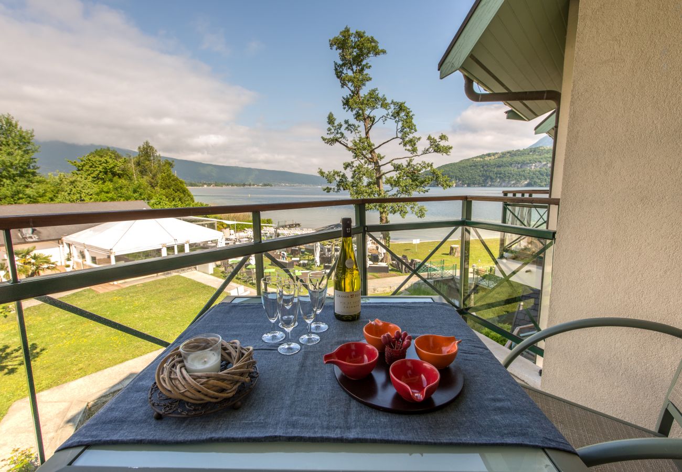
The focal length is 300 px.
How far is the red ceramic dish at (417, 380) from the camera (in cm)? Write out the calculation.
Edges: (389, 377), (440, 377)
Real size ≈ 10.5 cm
Size in pixels = 440 − 389 = 51 px
Depth = focal length × real size ÷ size in pixels = 300 × 10.5 ÷ 51 = 61.8 cm
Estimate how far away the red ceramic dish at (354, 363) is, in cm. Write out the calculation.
Edges: (323, 360), (378, 360)
Real size ≈ 12.5 cm
Size in pixels = 378 − 323 = 55 px
Depth = focal length × real size ÷ size in pixels = 300 × 12.5 ÷ 55 = 68.2 cm
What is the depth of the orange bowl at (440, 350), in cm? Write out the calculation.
Edges: (414, 341), (461, 341)
Real size ≈ 11.4 cm
Size in pixels = 461 − 414 = 47 px
Depth = focal length × real size ÷ size in pixels = 300 × 11.4 ÷ 47 = 72.8 cm
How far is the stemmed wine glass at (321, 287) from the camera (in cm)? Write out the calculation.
Edges: (318, 270), (319, 333)
Real size ≈ 17.8 cm
Size in pixels = √((319 − 318)² + (333 − 270)²) = 63 px
Depth = focal length × real size ÷ size in pixels = 300 × 17.8 ÷ 63 = 84.8 cm
